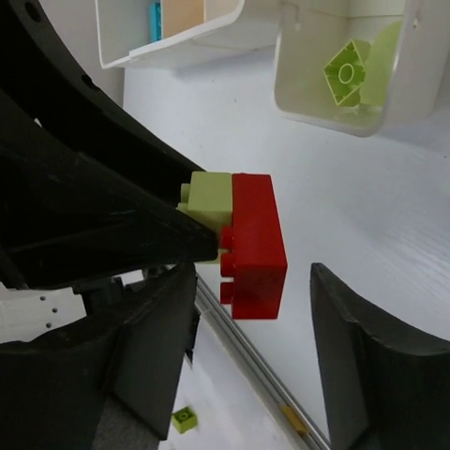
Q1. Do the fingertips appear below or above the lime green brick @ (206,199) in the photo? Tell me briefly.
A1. The fingertips appear below the lime green brick @ (206,199) in the photo.

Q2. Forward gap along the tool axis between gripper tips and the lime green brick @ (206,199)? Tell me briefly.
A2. 29 mm more.

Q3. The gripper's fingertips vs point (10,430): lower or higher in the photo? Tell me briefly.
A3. The gripper's fingertips are higher in the photo.

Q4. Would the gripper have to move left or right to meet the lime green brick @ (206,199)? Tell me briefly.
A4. Pretty sure it's left.

